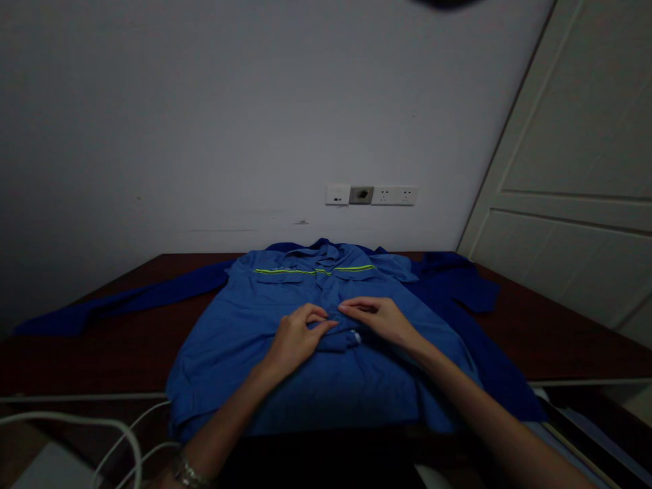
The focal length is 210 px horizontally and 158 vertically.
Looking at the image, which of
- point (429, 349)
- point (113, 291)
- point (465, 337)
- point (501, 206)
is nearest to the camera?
point (429, 349)

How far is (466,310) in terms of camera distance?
1.677 ft

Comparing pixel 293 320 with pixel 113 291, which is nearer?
pixel 293 320

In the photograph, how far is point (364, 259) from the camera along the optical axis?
2.342ft

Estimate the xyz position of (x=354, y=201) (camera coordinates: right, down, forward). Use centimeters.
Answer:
(10.4, -21.0, 78.2)

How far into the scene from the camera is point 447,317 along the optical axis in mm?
474

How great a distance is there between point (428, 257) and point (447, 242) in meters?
0.25

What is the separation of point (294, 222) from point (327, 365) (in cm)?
59.9

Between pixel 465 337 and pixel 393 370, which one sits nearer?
pixel 393 370

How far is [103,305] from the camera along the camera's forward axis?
0.43 meters

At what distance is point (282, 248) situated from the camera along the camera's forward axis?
2.576 ft

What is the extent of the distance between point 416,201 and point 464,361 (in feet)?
2.18

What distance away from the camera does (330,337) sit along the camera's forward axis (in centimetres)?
33.7

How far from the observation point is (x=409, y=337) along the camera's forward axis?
28.6 centimetres

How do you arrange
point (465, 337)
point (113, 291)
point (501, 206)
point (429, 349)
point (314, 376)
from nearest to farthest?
point (429, 349), point (314, 376), point (465, 337), point (113, 291), point (501, 206)

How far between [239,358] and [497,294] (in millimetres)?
628

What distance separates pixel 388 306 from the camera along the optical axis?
32.2 cm

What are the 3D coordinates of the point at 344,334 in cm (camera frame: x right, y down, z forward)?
(2.8, 19.1, 34.2)

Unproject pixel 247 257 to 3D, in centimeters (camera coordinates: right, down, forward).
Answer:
(-26.4, 5.5, 68.8)

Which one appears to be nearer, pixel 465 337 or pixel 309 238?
pixel 465 337

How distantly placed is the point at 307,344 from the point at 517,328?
18.51 inches

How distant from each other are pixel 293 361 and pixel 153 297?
1.419ft

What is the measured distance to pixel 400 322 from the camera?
303mm
